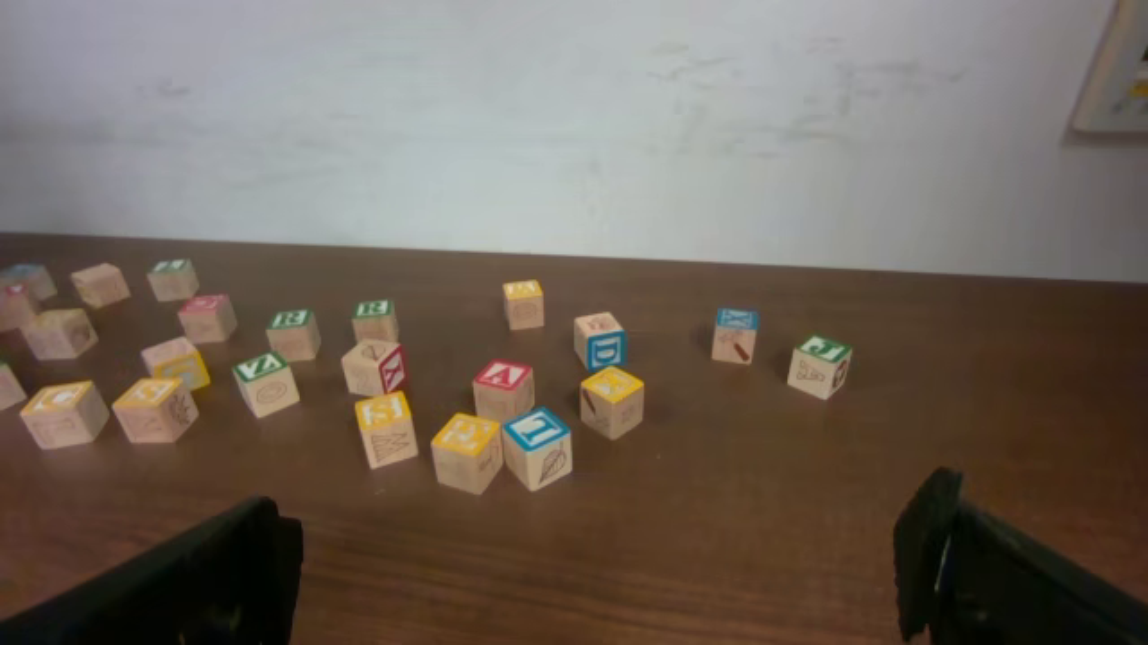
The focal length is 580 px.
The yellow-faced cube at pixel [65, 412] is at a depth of 37.2 centimeters.
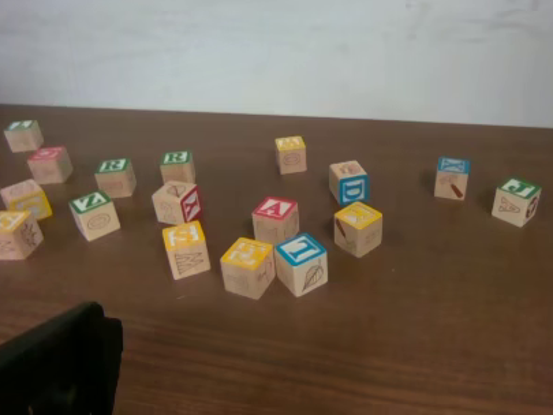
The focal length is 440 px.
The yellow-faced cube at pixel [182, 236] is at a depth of 35.8 centimeters.
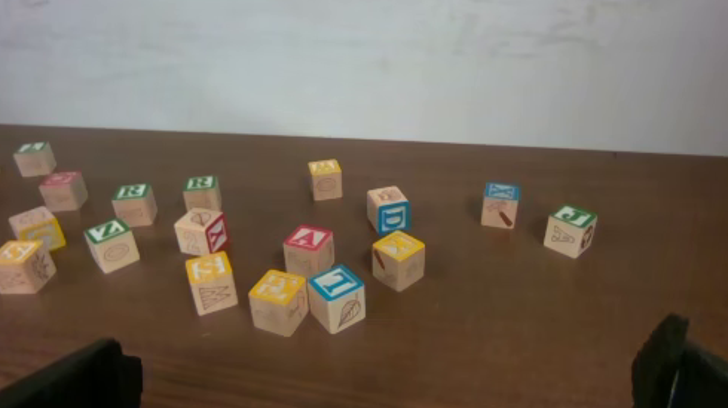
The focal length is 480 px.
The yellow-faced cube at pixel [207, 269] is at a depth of 35.8 centimeters.
